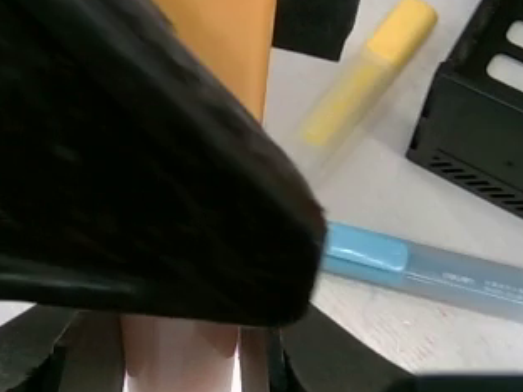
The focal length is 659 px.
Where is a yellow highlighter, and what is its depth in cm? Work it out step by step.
Position in the image: (373, 71)
Edges: (339, 72), (379, 101)
Size in the image = √((379 − 339)² + (101 − 72)²) = 49 px
Physical size ≈ 2.6 cm
Distance from the camera = focal length × physical size ÷ size in the image = 659 × 2.6 ÷ 49 = 35.0 cm
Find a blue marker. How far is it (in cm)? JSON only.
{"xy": [448, 276], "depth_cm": 30.1}
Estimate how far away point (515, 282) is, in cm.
29.8
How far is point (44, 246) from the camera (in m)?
0.061
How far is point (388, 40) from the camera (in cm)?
34.4
